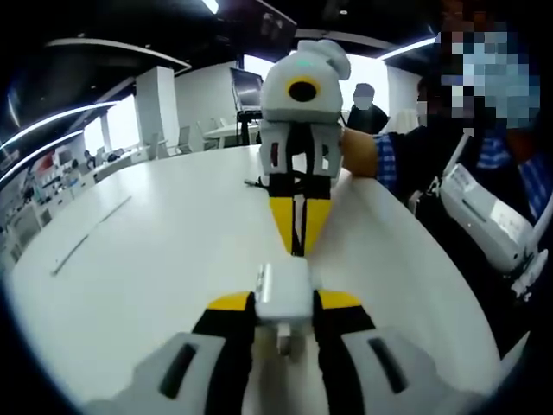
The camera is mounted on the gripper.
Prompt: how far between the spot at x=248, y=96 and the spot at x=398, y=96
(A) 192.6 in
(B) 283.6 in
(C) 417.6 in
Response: A

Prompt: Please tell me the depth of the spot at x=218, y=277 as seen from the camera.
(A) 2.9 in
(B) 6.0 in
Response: B

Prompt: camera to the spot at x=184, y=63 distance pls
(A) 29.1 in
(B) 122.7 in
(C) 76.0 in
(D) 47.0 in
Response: B

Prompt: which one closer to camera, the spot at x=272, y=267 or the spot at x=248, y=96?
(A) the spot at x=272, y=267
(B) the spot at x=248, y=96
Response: A

